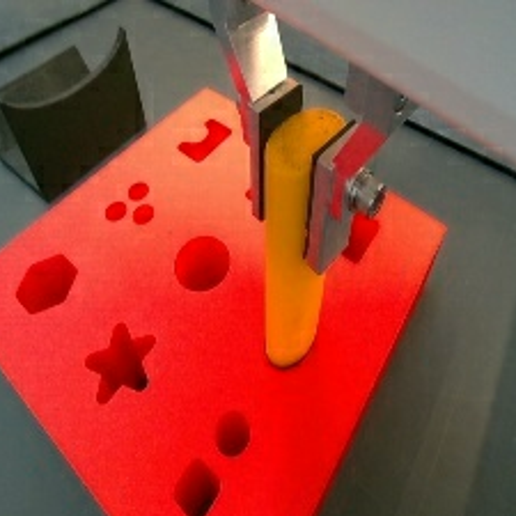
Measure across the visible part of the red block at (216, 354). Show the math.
Actual size ≈ 23.0 cm
Endpoints: (17, 241), (352, 431)
Size in pixels = √((352 - 17)² + (431 - 241)²) = 385 px
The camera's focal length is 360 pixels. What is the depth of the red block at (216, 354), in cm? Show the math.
Distance = focal length × actual size / size in pixels = 360 × 23.0 / 385 = 21.5 cm
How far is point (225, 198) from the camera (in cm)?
25.8
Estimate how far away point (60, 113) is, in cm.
30.8
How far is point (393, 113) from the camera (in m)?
0.090
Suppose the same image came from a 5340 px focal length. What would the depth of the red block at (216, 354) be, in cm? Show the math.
Distance = focal length × actual size / size in pixels = 5340 × 23.0 / 385 = 319.0 cm
